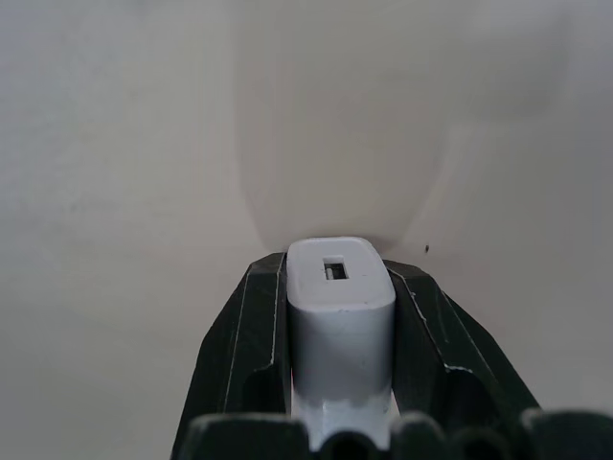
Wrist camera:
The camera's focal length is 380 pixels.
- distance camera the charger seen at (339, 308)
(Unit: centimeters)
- Approx. 7.4 centimeters.
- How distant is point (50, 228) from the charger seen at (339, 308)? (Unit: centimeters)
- Approx. 8.8 centimeters.
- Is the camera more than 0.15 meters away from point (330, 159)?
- No.
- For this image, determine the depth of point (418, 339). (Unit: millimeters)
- Approx. 68 millimeters.
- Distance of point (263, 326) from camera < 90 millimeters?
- Yes.
